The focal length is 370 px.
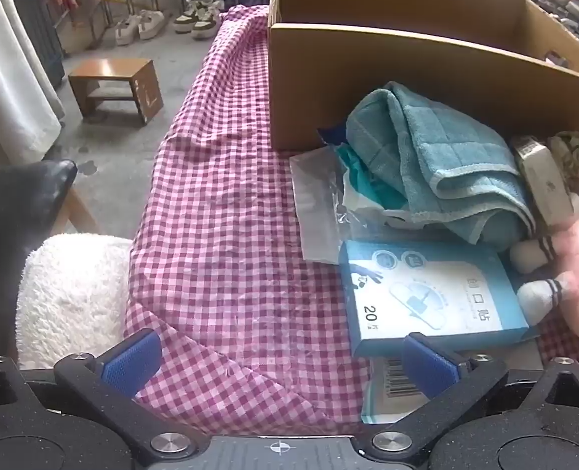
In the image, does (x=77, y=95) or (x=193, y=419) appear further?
(x=77, y=95)

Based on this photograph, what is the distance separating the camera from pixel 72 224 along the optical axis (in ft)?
1.412

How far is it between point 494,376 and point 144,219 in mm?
255

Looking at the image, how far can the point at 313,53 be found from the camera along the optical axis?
0.244m

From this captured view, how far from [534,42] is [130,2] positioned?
1.928m

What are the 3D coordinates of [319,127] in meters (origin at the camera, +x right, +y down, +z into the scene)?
(0.025, -0.088, 0.299)

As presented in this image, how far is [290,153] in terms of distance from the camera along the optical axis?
12.56 inches

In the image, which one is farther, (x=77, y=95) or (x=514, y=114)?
(x=77, y=95)

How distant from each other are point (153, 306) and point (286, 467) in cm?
19.3

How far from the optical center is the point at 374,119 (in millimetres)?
230

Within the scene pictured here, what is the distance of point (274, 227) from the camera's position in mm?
272

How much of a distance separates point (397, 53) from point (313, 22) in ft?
0.929

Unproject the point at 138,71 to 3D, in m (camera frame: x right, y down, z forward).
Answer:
(-0.446, -0.492, 0.978)

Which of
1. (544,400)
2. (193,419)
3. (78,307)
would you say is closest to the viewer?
(544,400)

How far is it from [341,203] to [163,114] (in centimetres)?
104.1

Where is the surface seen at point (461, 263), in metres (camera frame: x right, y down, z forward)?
(0.108, 0.017, 0.218)

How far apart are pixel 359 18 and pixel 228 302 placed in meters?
0.436

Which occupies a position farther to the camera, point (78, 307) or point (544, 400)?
point (78, 307)

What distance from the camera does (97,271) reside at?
273 mm

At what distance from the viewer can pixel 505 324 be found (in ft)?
0.617

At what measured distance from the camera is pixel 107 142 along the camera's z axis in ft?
3.469

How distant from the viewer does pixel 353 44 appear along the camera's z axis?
23.8cm

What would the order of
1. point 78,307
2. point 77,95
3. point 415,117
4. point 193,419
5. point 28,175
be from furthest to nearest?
point 77,95
point 28,175
point 78,307
point 415,117
point 193,419
